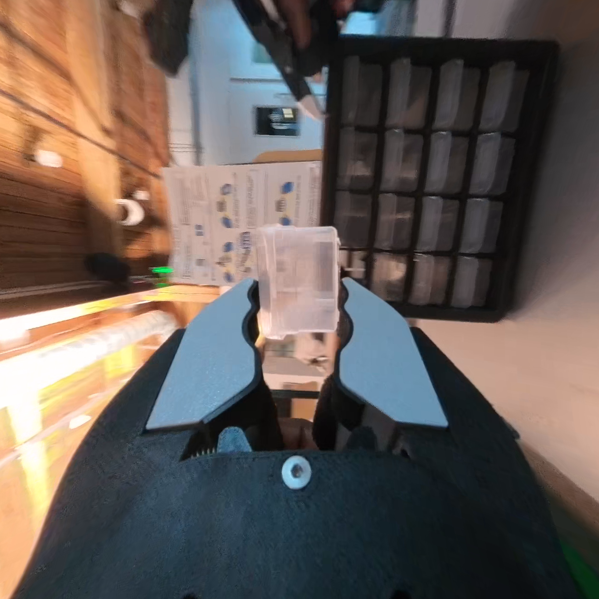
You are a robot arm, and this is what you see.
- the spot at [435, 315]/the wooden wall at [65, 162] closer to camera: The spot at [435, 315]
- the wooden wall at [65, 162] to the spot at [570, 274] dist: 150 inches
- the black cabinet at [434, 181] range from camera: 10 inches
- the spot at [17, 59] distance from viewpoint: 84 inches
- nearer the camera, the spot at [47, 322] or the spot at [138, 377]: The spot at [138, 377]
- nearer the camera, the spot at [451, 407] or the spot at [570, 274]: The spot at [451, 407]
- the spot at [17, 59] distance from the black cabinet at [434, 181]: 146 inches
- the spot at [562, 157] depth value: 9 inches
